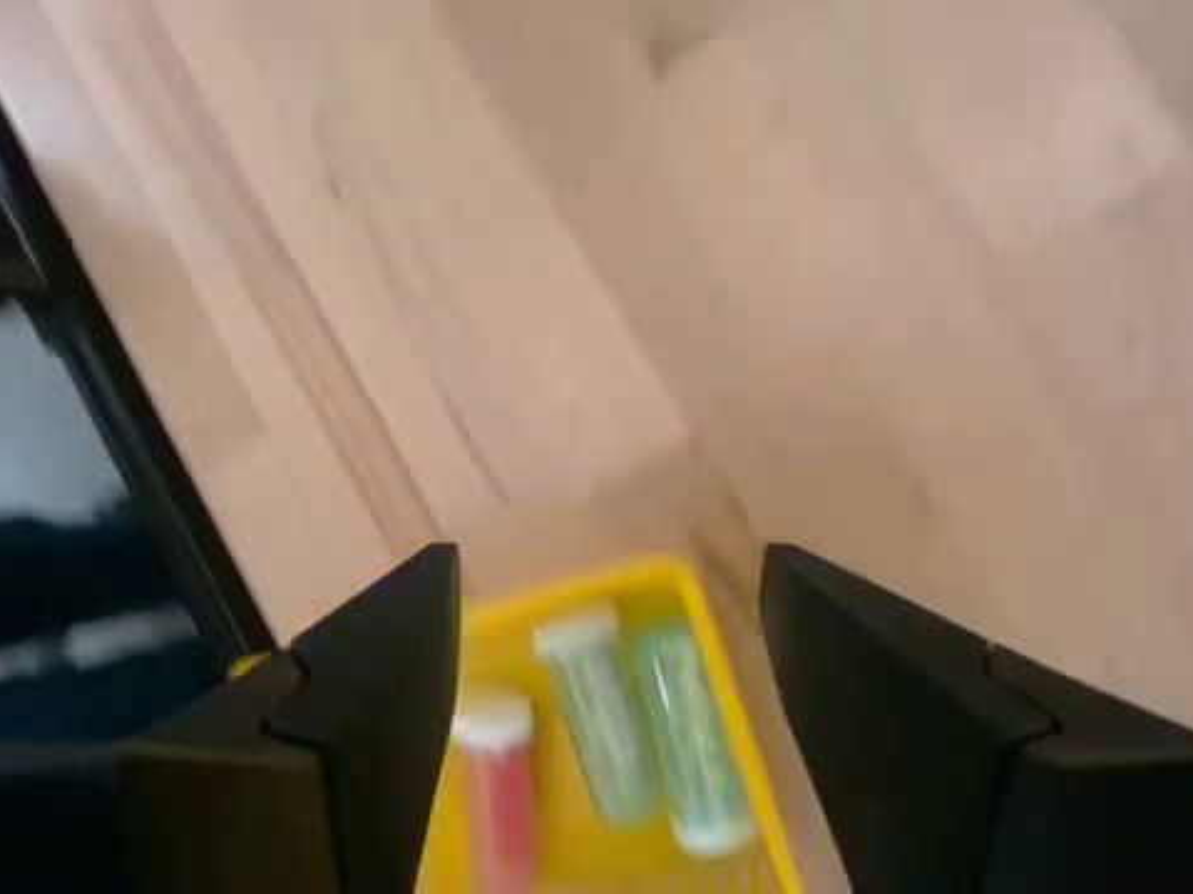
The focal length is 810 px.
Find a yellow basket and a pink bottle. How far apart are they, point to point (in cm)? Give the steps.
Yellow basket: pixel (595, 857), depth ≈ 26.8 cm
Pink bottle: pixel (490, 731), depth ≈ 26.8 cm
Gap in the image plane ≈ 5.5 cm
Depth gap = 26.8 − 26.8 = 0.0 cm
Straight-line distance = √(gap in the image plane² + depth gap²) = √(5.5² + 0.0²) = 5.5 cm
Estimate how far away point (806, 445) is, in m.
0.23
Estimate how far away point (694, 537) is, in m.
0.25
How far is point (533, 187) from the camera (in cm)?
26.2
